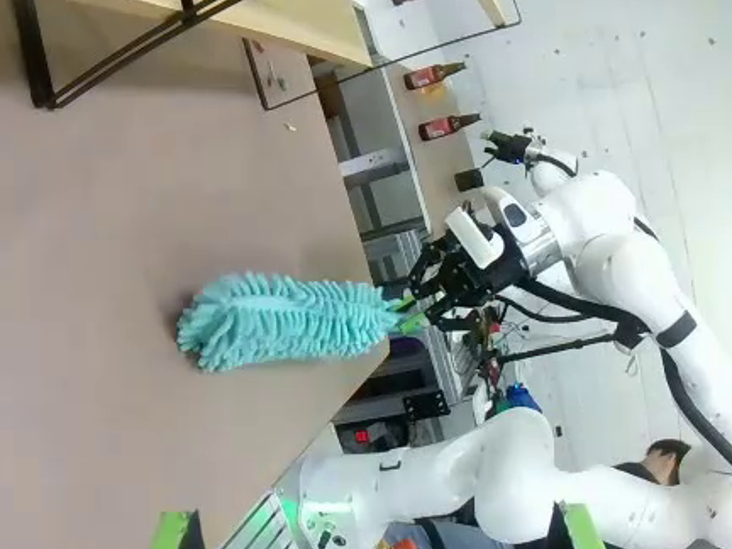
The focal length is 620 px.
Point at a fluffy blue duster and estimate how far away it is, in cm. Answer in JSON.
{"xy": [251, 316], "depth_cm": 57.2}
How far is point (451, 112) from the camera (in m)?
2.26
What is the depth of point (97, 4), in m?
0.30
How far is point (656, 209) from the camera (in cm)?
285.7
